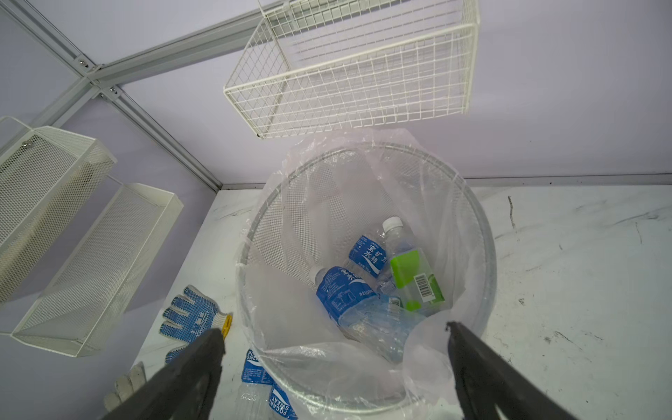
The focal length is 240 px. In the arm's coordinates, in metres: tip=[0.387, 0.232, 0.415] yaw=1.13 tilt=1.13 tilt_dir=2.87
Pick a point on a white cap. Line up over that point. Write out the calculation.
White cap: at (393, 222)
Going straight down, the gripper lands at: (383, 362)
Gap right in the picture: about 0.023 m
Gap up in the picture: about 0.186 m
Picture right, in the arm's axes = (cos(yaw), sin(yaw)) = (cos(1.13), sin(1.13)) = (0.427, 0.904)
Picture up, in the arm's axes = (-sin(yaw), cos(yaw)) = (-0.904, 0.427)
Move = gap right * picture right + gap up * picture up = 0.023 * (0.427, 0.904) + 0.186 * (-0.904, 0.427) = (-0.158, 0.100) m
Goal = tip + move = (0.387, 0.232) + (-0.158, 0.100) = (0.229, 0.332) m
Length of the move = sqrt((-0.158)^2 + 0.100^2) = 0.187 m
Lined up to begin with (within 0.02 m)? 0.187 >= 0.02, so no
